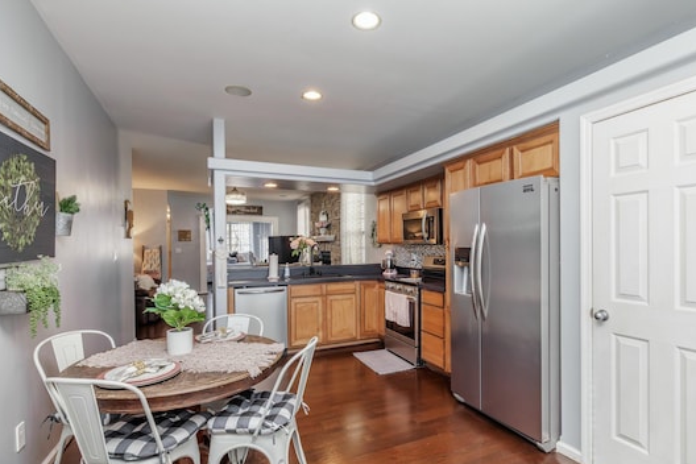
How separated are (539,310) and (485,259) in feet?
1.85

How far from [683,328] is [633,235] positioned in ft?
1.71

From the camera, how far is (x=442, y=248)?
15.0 feet

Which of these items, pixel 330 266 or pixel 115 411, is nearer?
pixel 115 411

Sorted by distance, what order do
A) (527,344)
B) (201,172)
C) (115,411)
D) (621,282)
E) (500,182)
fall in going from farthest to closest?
1. (201,172)
2. (500,182)
3. (527,344)
4. (621,282)
5. (115,411)

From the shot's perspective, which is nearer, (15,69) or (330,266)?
(15,69)

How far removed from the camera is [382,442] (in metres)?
2.49

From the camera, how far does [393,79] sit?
9.45 feet

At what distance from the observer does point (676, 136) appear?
5.86 ft

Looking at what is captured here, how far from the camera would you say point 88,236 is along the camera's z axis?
10.6ft

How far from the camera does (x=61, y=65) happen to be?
265cm

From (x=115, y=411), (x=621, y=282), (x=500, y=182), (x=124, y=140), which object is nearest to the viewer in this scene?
(x=115, y=411)

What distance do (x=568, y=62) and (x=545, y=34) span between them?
462 mm

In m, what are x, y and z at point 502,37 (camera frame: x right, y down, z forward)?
(0.94, -1.16, 2.27)

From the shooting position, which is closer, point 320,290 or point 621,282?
point 621,282

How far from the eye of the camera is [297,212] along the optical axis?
10.5 meters

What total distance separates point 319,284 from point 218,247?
4.60 ft

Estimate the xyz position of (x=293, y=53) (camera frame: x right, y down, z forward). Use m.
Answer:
(-0.34, -1.15, 2.54)

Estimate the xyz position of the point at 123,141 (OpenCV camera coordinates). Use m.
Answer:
(-2.66, -1.06, 4.78)

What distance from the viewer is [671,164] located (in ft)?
5.91

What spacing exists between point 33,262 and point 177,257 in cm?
766

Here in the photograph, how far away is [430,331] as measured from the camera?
380 centimetres

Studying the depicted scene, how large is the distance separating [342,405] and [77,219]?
2.48 metres
